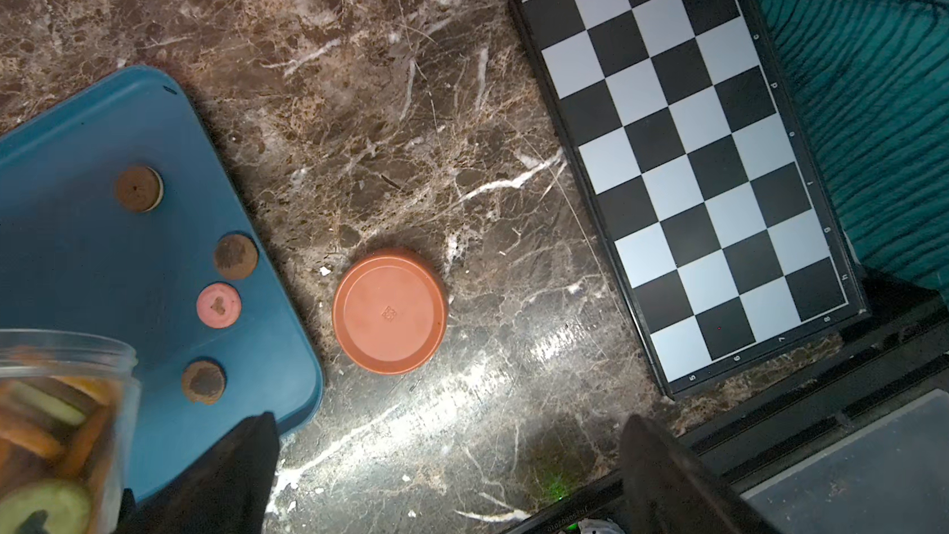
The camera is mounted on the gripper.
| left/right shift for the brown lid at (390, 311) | 0.04m left |
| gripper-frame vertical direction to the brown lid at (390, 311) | Down |
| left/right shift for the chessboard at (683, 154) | 0.15m right |
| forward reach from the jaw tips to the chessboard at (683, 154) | 0.18m |
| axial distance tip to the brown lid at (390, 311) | 0.15m |
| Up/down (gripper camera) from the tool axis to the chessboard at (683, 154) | Up |
